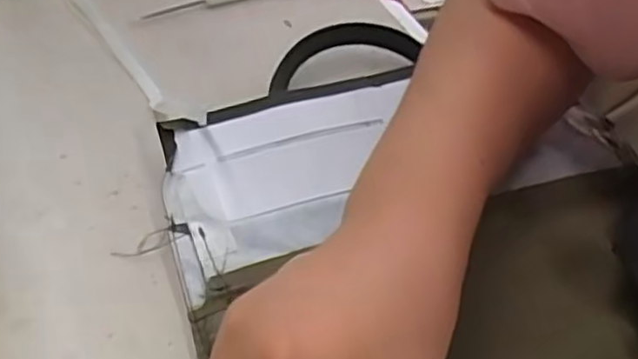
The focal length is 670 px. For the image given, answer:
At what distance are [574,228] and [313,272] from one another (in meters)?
0.152

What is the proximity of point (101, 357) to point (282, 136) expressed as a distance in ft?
0.461

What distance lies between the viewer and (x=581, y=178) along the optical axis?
0.345 metres

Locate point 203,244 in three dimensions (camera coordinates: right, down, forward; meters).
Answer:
(-0.054, 0.030, 0.310)

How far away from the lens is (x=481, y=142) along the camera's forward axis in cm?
27.4

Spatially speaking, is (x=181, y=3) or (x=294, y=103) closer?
(x=294, y=103)

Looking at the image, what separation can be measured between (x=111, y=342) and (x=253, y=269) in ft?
0.226

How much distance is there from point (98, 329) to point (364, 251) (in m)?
0.129

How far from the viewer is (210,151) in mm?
343

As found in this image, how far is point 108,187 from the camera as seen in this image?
13.57 inches

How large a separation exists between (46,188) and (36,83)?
87mm

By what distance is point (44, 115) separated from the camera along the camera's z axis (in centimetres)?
37.6

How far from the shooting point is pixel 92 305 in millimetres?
297

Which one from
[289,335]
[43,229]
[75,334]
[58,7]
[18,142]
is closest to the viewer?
[289,335]

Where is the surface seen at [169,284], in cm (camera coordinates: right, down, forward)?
(-6.8, 4.8, 30.2)

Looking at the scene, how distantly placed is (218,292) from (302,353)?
99 millimetres

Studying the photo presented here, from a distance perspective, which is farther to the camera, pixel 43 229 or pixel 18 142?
pixel 18 142

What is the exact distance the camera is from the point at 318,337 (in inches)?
8.13

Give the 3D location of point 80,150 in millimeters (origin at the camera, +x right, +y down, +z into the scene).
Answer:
(-130, -16, 358)

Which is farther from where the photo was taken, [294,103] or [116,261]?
[294,103]

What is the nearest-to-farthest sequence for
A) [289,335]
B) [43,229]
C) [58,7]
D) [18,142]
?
[289,335] < [43,229] < [18,142] < [58,7]

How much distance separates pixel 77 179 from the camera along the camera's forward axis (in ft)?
1.135

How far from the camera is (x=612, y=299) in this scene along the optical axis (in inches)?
11.65
